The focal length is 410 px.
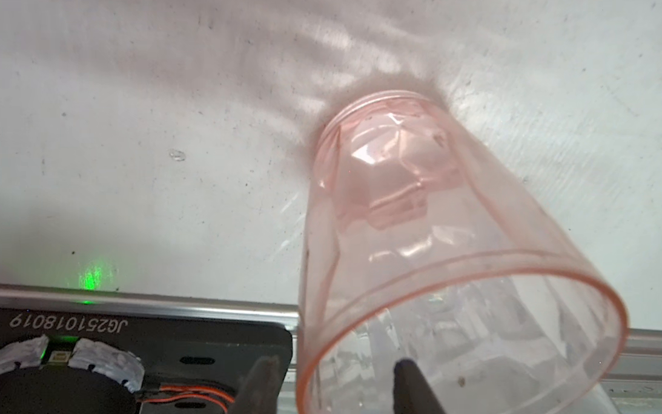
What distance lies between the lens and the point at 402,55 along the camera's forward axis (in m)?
0.124

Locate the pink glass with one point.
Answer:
(417,238)

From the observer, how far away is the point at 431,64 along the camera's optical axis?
5.01 inches

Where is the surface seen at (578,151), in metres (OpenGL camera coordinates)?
(0.098, 0.021, -0.158)

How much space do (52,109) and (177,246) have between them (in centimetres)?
6.5

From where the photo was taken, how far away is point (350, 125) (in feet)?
0.431

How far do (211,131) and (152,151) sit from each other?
2.1 cm

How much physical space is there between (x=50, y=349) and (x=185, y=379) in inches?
2.35

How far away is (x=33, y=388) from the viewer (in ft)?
0.563

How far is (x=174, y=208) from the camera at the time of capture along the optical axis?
6.05 inches

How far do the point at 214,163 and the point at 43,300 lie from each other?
9.9 centimetres

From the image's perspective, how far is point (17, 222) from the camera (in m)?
0.149

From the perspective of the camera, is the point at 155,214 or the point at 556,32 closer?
the point at 556,32

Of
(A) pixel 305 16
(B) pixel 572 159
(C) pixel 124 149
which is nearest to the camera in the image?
(A) pixel 305 16

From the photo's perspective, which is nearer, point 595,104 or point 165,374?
point 595,104

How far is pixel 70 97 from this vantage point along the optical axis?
121 mm

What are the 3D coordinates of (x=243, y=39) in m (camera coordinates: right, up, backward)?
(-0.026, 0.047, -0.115)

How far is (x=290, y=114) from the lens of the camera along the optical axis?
0.437ft
